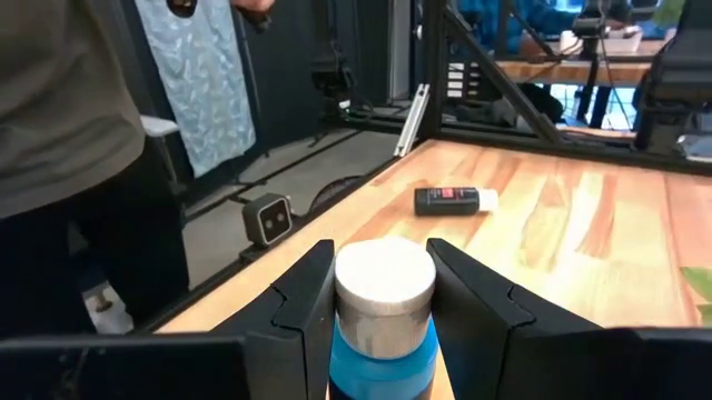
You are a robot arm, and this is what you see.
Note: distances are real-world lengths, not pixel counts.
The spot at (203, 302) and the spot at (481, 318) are 0.326 m apart.
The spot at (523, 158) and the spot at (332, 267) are 0.601 m apart.
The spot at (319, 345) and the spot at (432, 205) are 0.381 m apart.
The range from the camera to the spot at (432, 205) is 0.442 m.
